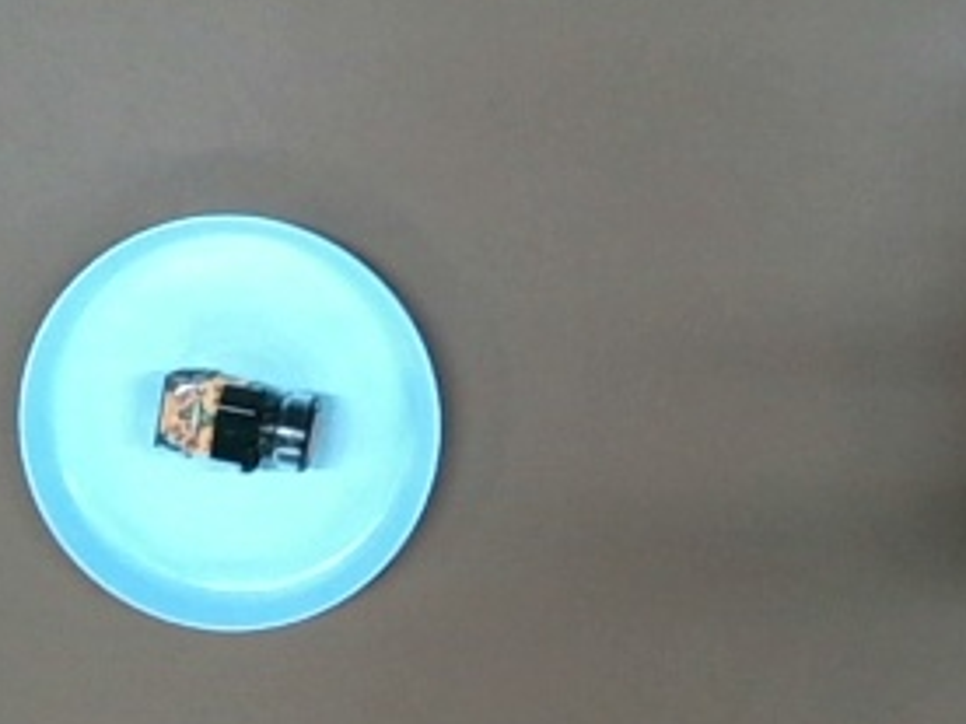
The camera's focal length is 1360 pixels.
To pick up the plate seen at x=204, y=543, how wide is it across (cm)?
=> Something like 18.8 centimetres.
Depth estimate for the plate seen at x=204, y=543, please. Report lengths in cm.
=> Close to 62.3 centimetres.
